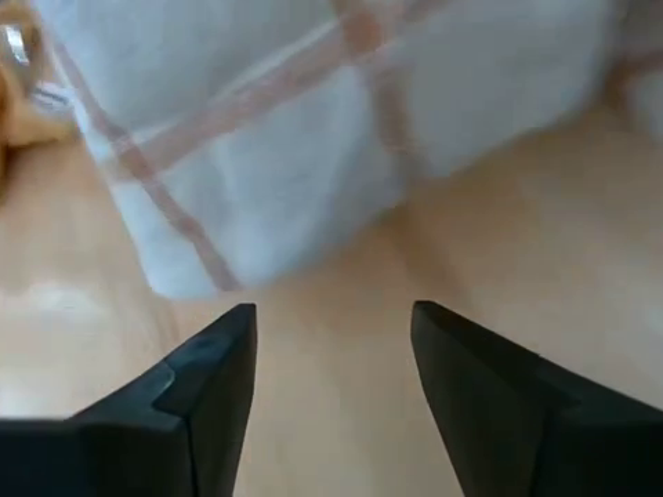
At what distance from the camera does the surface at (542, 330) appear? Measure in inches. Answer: Somewhere near 5.3 in.
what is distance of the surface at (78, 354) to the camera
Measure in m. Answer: I'd estimate 0.208 m.
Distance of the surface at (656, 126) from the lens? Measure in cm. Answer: It's 13.8 cm away.
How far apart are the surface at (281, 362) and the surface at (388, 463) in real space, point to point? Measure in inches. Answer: 2.0 in or so.
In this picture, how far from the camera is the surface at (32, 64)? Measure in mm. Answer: Its depth is about 304 mm.
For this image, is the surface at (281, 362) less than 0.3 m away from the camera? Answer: yes
